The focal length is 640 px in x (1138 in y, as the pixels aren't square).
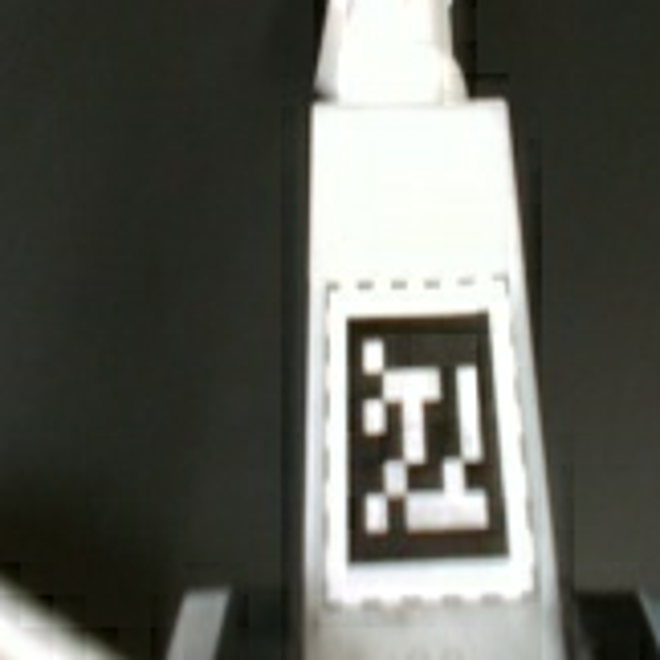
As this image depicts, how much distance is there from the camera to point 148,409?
0.189m

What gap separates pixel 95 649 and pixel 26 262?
6.4 cm

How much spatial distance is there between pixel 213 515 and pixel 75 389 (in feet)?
0.140

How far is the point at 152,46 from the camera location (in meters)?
0.204

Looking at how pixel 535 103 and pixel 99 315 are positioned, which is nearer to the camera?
pixel 99 315

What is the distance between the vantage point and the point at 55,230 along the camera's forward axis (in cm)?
19.2

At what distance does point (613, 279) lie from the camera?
220mm

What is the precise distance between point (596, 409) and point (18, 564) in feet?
0.578

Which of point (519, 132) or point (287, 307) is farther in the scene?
point (519, 132)

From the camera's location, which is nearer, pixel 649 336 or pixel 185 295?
pixel 185 295

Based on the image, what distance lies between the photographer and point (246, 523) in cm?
19.0

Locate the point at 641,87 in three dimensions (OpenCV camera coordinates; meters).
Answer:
(0.118, -0.052, 0.234)

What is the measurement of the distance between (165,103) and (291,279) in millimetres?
49

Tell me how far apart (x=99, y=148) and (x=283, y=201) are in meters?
0.054

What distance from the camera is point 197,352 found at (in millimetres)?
194

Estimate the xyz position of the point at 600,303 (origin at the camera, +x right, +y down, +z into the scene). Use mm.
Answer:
(94, -5, 218)

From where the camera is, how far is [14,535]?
179 millimetres

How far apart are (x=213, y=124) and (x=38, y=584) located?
8.8 cm

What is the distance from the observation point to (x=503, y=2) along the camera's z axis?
0.229m

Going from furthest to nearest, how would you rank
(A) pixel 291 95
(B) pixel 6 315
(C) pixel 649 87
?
(C) pixel 649 87
(A) pixel 291 95
(B) pixel 6 315

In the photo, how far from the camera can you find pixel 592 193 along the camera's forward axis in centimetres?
22.3

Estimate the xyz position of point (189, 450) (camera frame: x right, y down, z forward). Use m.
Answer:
(-0.040, 0.019, 0.190)

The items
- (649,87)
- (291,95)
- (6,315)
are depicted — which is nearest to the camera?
(6,315)
